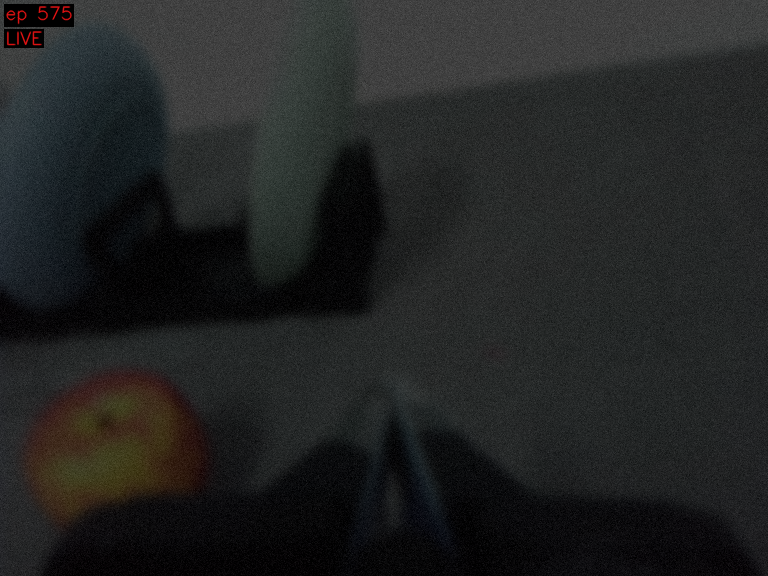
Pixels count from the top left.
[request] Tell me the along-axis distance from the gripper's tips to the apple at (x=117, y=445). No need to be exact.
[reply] around 6 centimetres
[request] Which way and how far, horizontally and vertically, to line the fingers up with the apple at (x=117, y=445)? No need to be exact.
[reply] 11 centimetres to the left, then 6 centimetres down
